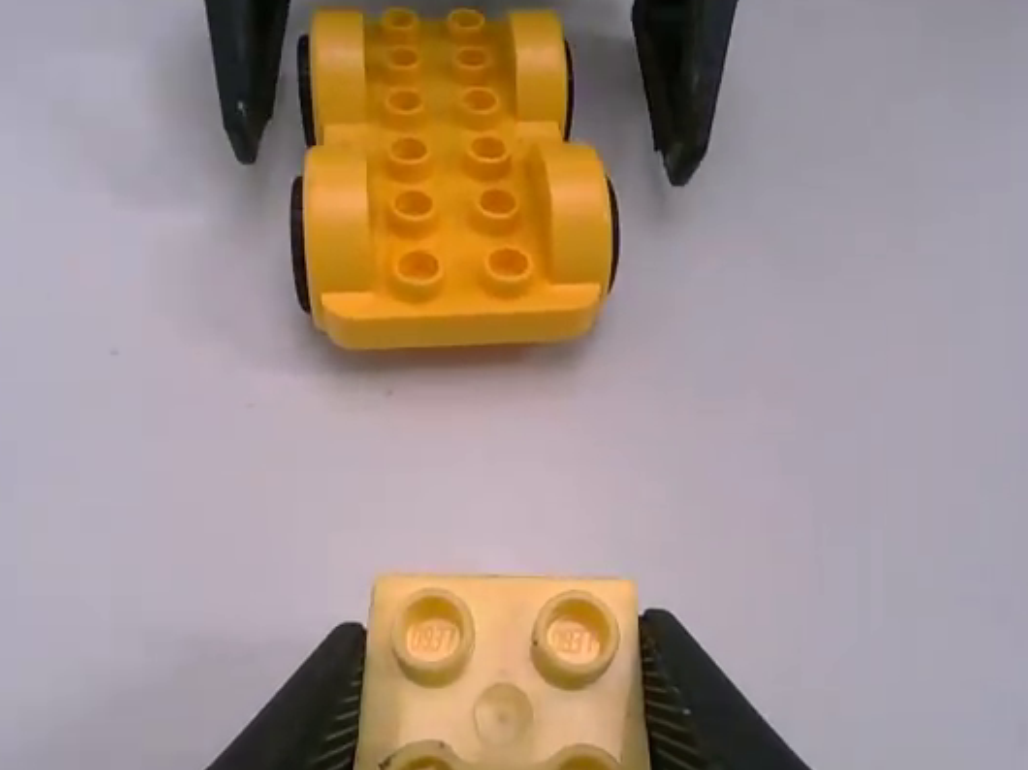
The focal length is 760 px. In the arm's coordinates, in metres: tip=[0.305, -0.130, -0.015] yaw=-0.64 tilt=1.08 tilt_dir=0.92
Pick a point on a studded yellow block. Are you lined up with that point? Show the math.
Studded yellow block: at (503, 732)
Going straight down, the gripper lands at: (503, 660)
Error right in the picture ≈ -0.001 m
Error up in the picture ≈ -0.011 m
Picture right, in the arm's axes = (cos(yaw), sin(yaw)) = (cos(-0.64), sin(-0.64)) = (0.802, -0.597)
Picture up, in the arm's axes = (-sin(yaw), cos(yaw)) = (0.597, 0.802)
Move = error right × picture right + error up × picture up = -0.001 × (0.802, -0.597) + (-0.011) × (0.597, 0.802) = (-0.007, -0.008) m
Goal = tip + move = (0.305, -0.130) + (-0.007, -0.008) = (0.298, -0.138) m
Length of the move = √((-0.007)² + (-0.008)²) = 0.011 m
Lined up (within 0.02 m)? 0.011 < 0.02, so yes
